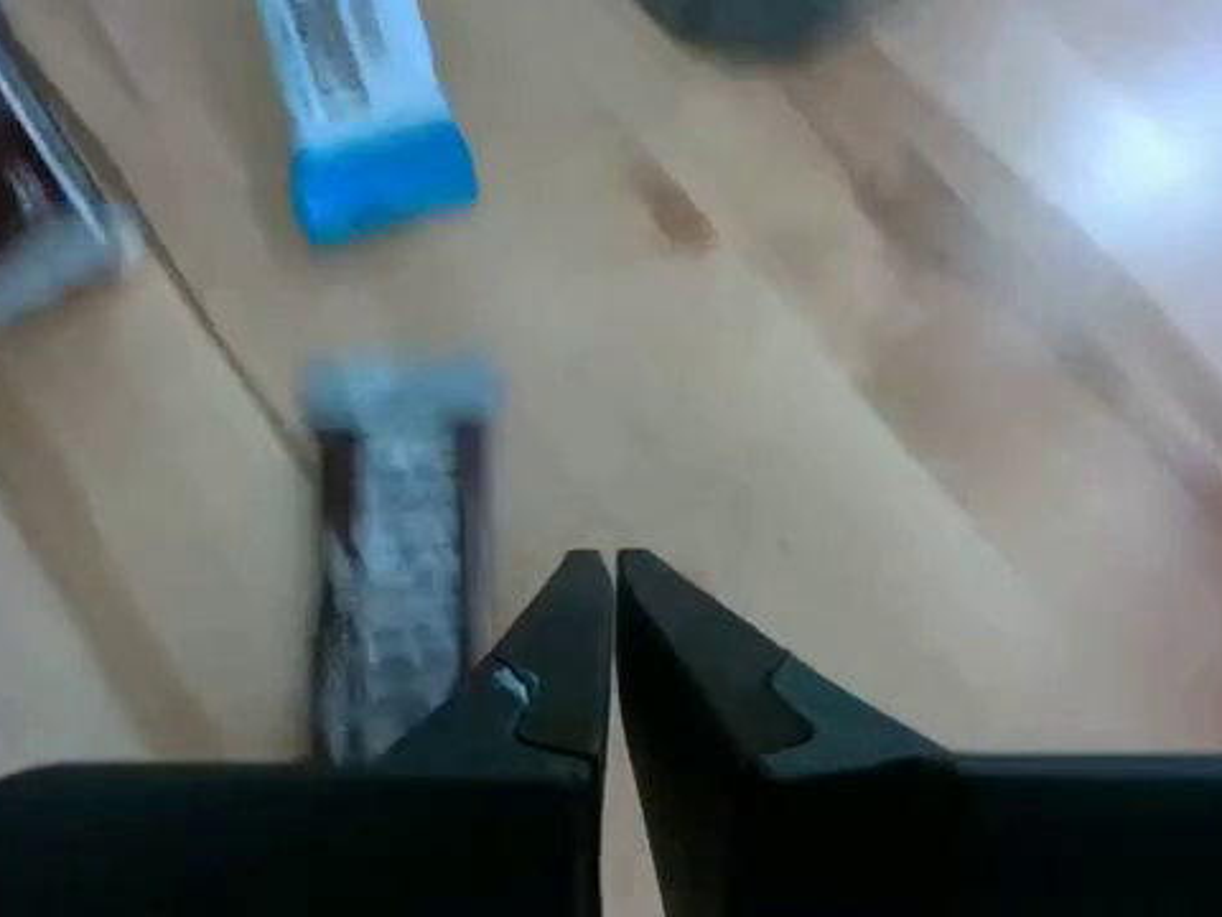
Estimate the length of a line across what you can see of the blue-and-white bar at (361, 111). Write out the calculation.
Real size: about 2.8 cm
Opposite edges: (287, 124), (443, 98)
Apparent size = sqrt((443 - 287)^2 + (124 - 98)^2) = 158 px
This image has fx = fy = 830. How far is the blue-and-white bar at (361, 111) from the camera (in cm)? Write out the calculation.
Distance from the camera = focal length * real size / apparent size = 830 * 2.8 / 158 = 14.7 cm
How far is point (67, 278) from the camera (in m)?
0.140
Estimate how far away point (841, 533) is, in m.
0.143
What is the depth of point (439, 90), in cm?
14.9
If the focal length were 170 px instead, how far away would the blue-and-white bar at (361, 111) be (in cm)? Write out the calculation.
Distance from the camera = focal length * real size / apparent size = 170 * 2.8 / 158 = 3.0 cm
